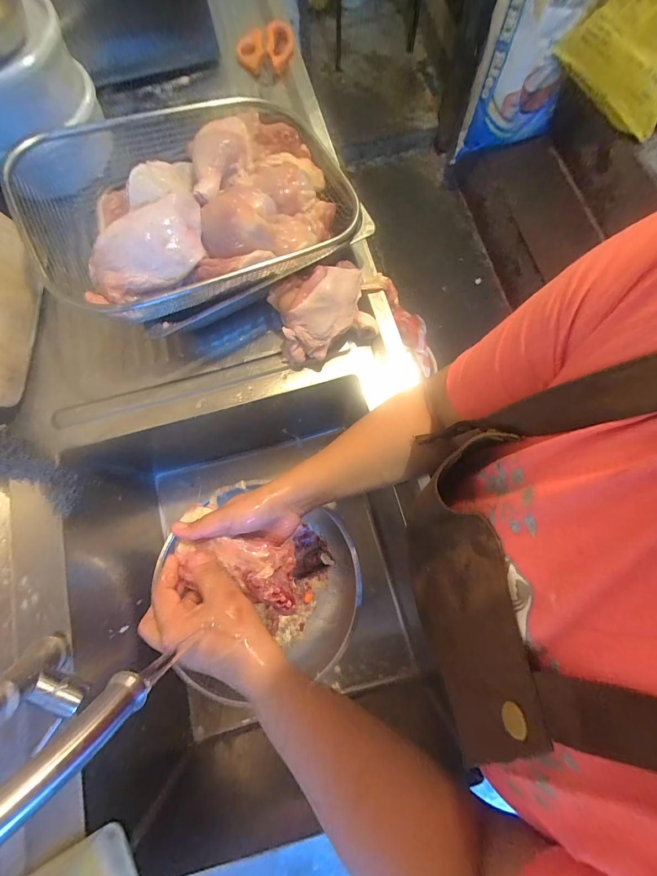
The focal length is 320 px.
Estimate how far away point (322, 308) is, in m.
0.377
